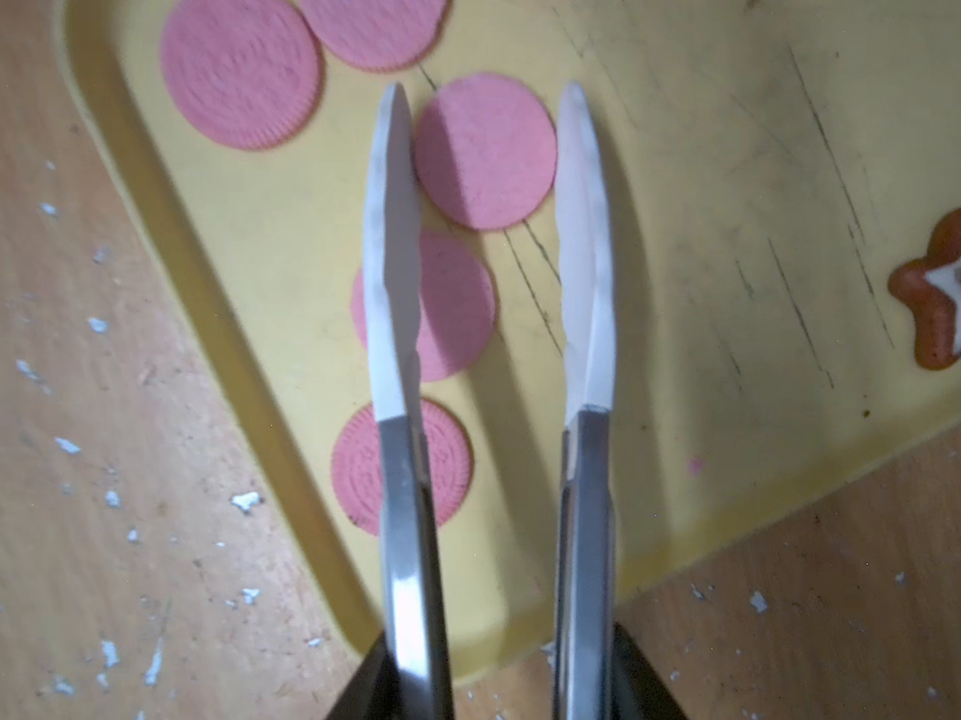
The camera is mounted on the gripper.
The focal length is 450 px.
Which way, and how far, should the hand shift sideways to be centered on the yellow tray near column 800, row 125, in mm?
right 101
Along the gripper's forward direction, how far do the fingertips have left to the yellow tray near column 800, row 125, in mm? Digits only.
109
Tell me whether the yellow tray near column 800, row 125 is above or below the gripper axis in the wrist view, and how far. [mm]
up 96
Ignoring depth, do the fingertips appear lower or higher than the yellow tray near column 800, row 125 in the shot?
lower
